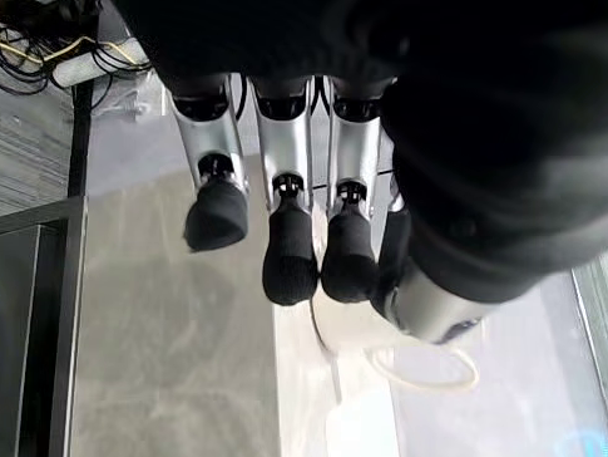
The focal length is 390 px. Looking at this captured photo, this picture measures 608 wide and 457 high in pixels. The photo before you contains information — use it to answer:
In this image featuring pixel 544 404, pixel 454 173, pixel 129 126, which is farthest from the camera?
pixel 129 126

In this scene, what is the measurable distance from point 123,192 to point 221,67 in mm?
279

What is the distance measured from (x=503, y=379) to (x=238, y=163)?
63.3 centimetres

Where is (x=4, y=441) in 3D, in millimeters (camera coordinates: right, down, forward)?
(-227, 162, 307)

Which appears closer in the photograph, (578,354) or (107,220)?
(107,220)

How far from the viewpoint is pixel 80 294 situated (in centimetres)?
31.6

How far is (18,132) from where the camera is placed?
3.028 feet

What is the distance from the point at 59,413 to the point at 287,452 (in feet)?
0.574

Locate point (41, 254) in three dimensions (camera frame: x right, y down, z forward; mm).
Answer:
(-216, 22, 339)

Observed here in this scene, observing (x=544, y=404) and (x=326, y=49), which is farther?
(x=544, y=404)

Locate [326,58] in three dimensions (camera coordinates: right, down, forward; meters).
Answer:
(0.004, -0.030, 0.070)

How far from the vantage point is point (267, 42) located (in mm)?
70

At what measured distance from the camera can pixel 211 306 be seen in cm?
28.1

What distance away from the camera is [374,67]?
6.7cm

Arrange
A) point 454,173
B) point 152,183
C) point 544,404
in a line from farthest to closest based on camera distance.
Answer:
point 544,404, point 152,183, point 454,173

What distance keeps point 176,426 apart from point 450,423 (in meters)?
0.501

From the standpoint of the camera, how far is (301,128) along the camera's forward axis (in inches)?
5.44

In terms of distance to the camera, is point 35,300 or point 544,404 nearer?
point 35,300

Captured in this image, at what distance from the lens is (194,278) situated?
0.290 metres

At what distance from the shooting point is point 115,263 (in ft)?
1.025

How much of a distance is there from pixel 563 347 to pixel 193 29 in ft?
2.317

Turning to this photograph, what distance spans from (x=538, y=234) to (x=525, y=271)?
0.039 ft

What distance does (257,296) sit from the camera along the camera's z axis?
27.3cm
